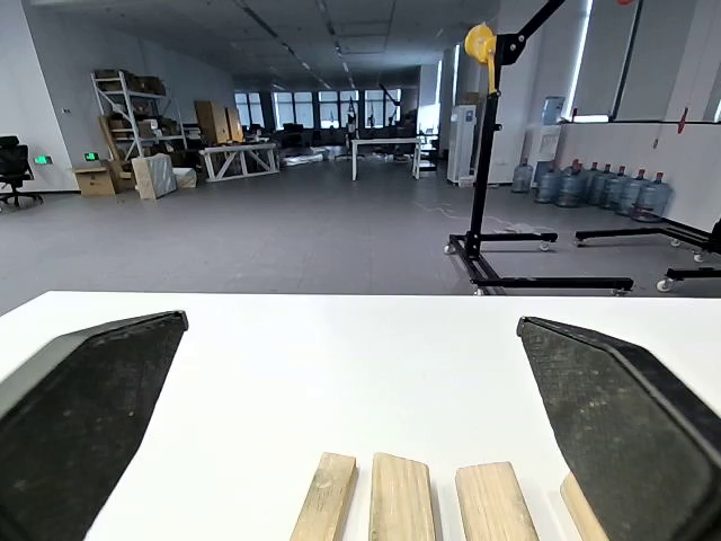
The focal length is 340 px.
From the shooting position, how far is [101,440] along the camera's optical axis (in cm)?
6.2

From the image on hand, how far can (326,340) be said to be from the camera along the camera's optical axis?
0.39m

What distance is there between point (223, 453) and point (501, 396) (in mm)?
237

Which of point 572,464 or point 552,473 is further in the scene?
point 552,473

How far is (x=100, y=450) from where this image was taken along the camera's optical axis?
0.203 ft

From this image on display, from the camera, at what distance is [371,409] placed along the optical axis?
296 mm

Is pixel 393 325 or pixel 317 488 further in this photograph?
pixel 393 325

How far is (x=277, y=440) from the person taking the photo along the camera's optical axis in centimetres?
27.0

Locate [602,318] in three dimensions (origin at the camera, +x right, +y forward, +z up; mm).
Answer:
(296, 420, -28)

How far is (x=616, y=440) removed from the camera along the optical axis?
6.2 cm

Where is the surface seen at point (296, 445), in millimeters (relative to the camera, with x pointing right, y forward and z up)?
(-49, 264, -116)

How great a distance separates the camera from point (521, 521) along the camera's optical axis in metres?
0.19

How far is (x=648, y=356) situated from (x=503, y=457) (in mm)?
223

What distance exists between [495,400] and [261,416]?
20.4 cm

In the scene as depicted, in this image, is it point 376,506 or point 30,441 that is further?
point 376,506

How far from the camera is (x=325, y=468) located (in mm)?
234

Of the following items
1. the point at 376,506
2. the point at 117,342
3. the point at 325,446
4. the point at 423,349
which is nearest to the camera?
the point at 117,342

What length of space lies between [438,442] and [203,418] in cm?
19.6

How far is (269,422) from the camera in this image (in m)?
0.29

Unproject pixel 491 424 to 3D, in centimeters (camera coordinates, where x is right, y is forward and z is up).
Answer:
(10.7, 27.9, -10.5)

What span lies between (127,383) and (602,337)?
0.10 m

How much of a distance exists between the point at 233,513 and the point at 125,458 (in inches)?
7.33

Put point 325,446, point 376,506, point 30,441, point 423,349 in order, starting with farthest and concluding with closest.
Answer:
point 423,349 → point 325,446 → point 376,506 → point 30,441
